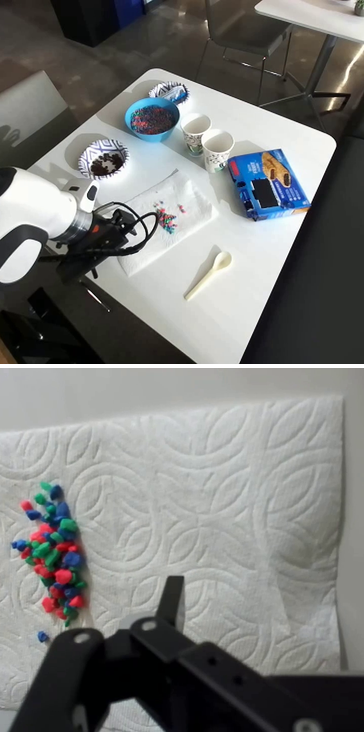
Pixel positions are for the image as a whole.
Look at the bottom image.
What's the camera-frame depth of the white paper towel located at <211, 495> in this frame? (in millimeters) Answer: 169
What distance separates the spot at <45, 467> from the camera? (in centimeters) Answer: 20.2
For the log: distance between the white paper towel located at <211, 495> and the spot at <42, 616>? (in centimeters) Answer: 13.4
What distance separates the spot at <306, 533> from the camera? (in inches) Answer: 6.2
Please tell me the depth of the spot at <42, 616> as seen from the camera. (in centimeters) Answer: 23.3
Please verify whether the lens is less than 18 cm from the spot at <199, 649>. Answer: Yep
